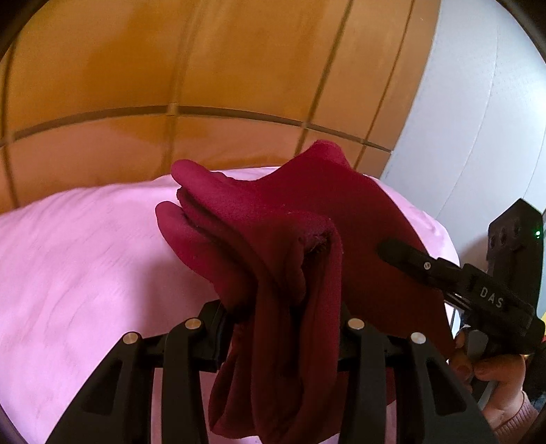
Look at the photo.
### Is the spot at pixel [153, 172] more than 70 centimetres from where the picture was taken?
No

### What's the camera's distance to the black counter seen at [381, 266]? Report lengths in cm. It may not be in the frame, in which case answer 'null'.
null

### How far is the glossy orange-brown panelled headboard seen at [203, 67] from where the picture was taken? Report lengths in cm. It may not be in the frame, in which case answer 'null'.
33.1 centimetres

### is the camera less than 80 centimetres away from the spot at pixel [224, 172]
Yes

